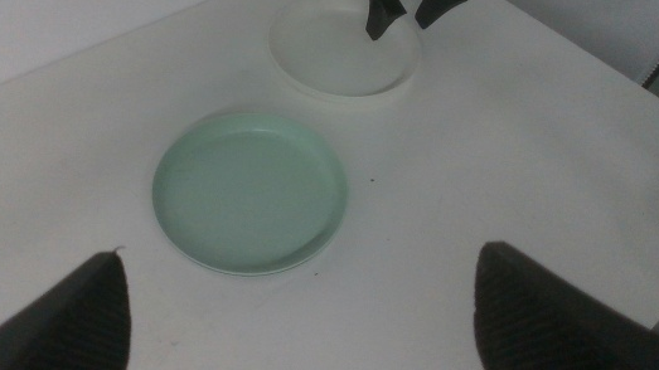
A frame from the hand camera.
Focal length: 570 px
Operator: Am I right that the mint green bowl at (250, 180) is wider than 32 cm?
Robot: Nope
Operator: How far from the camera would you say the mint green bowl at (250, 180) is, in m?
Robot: Around 0.565 m
